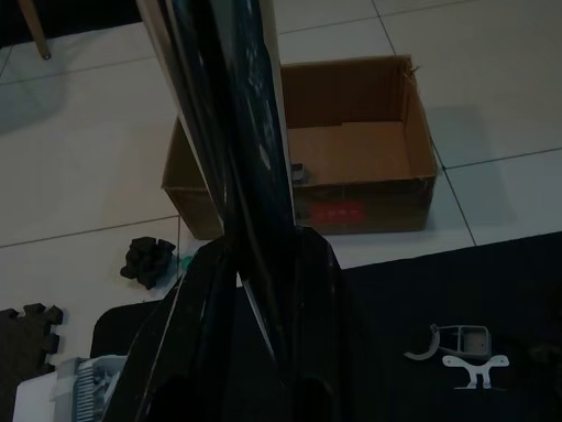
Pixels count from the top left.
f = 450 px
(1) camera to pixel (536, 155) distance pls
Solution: 94.2 cm
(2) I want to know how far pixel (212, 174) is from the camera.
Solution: 7.8 cm
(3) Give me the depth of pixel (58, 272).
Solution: 97.0 cm
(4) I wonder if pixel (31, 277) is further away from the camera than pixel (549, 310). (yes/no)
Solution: yes
